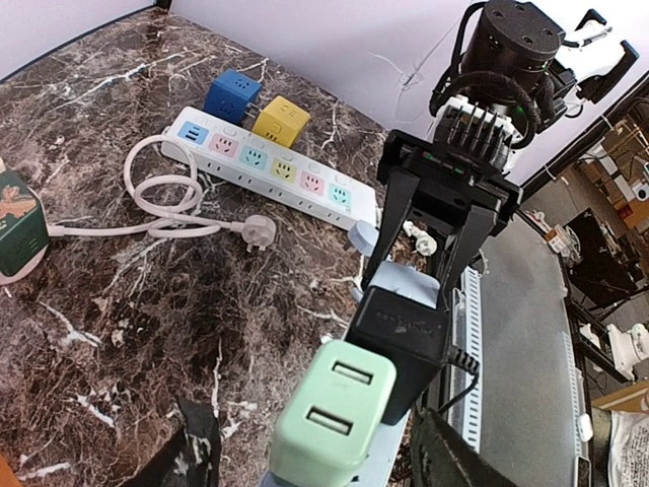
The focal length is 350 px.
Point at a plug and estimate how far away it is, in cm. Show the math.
Location: (260, 228)
Edge pixels: (241, 233), (275, 233)
Size in the image = 275 - 241 = 34 px
Real size: about 3.7 cm
Distance from the camera = focal length * real size / size in the image = 350 * 3.7 / 34 = 38.1 cm
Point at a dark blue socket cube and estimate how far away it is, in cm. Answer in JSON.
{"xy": [233, 90], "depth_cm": 43.8}
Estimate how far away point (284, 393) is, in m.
0.319
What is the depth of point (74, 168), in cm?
32.6
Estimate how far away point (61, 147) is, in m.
0.329
